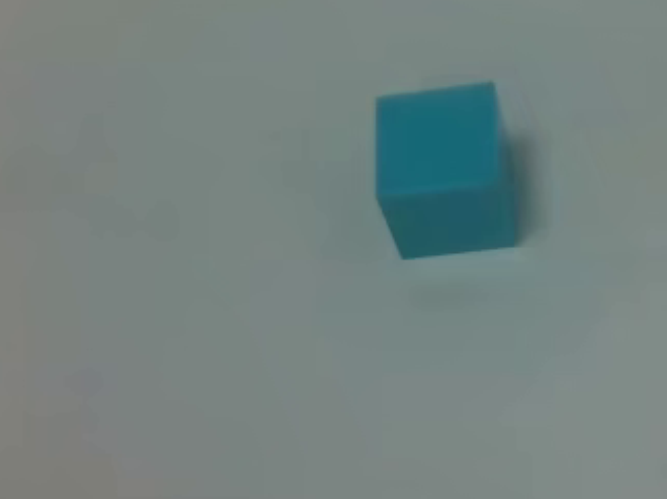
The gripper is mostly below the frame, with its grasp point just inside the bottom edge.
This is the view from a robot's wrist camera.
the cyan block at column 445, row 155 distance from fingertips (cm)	27.3
